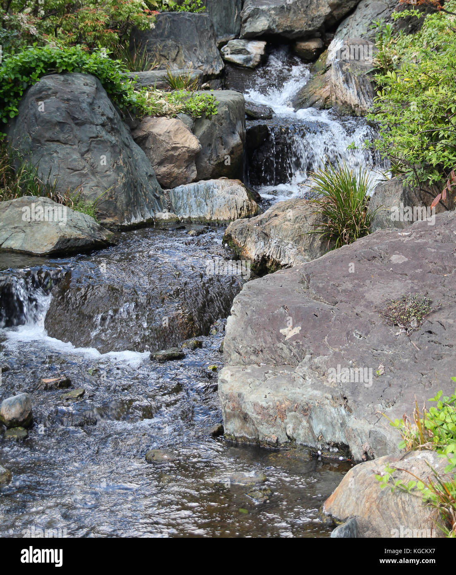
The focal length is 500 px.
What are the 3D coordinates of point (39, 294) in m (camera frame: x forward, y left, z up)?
(6.94, 2.60, -0.10)

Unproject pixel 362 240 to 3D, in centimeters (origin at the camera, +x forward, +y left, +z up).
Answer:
(580, -155, 54)

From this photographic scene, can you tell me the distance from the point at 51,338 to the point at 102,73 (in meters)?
6.10

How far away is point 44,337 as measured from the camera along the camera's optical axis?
259 inches

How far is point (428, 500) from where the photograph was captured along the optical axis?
9.20 ft

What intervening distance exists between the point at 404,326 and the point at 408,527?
1.86 metres

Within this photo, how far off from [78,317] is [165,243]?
257 centimetres

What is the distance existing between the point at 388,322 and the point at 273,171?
8.91 m

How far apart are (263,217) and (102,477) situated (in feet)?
18.2

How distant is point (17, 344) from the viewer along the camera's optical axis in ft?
20.4

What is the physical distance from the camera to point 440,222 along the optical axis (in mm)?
5602

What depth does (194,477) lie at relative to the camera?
388 centimetres

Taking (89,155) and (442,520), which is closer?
(442,520)

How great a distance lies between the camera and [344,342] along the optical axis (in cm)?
436

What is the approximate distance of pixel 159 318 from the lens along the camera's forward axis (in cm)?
664

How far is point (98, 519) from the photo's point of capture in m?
3.38

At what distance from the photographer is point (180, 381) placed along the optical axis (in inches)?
215

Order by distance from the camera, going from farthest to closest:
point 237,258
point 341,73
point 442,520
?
point 341,73
point 237,258
point 442,520

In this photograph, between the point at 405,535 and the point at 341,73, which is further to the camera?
the point at 341,73

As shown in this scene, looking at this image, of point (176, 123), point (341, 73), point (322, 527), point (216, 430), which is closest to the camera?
point (322, 527)

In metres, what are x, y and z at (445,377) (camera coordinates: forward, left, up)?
(3.82, -1.65, -0.69)

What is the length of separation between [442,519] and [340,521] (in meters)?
0.70
